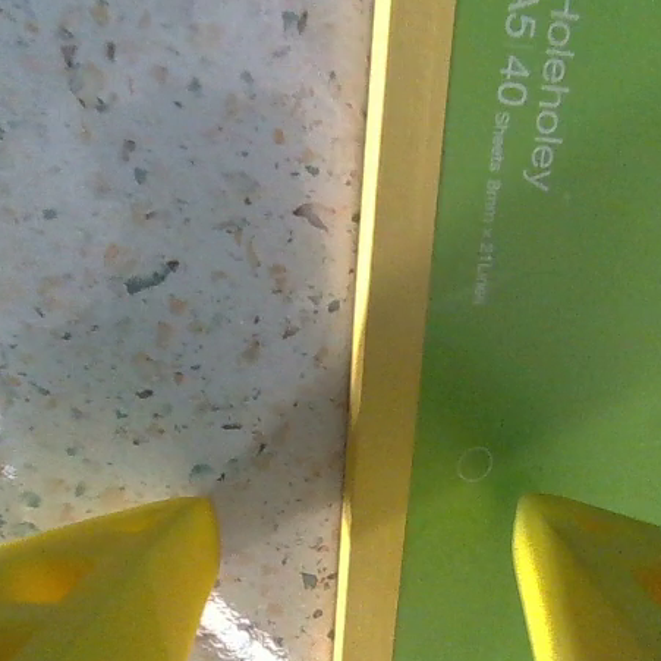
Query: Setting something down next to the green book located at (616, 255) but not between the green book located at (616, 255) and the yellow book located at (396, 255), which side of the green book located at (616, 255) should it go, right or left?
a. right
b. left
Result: a. right
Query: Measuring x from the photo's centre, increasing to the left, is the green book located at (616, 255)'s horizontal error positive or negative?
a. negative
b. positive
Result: a. negative
